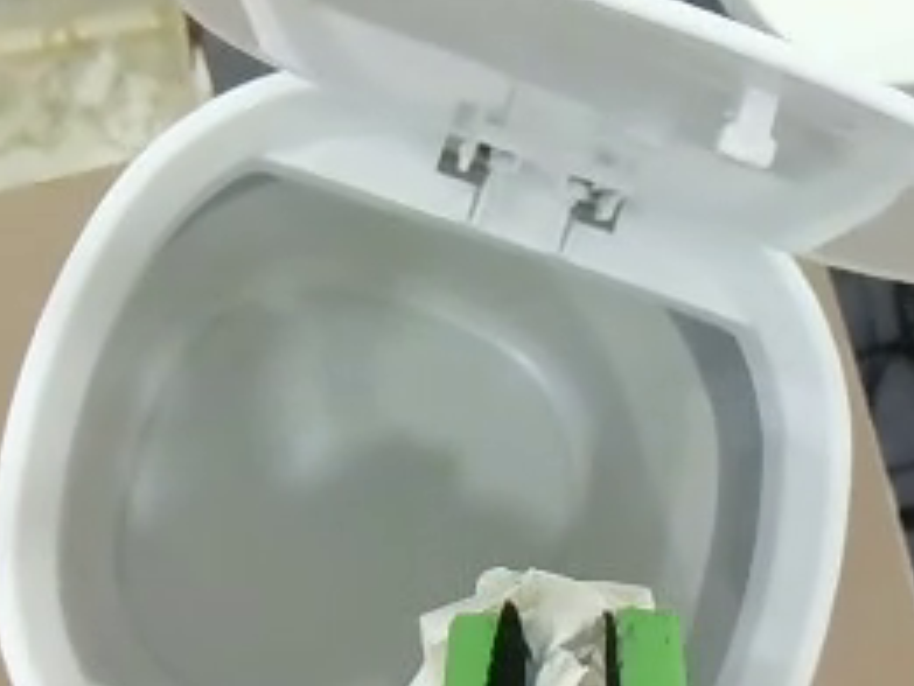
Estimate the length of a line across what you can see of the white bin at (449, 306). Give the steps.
Actual span ≈ 13.1 cm
Opposite edges: (51, 303), (836, 564)
Span in the image = √((836 - 51)² + (564 - 303)²) = 827 px
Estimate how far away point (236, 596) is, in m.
0.296
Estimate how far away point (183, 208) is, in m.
0.189
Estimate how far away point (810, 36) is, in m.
0.389
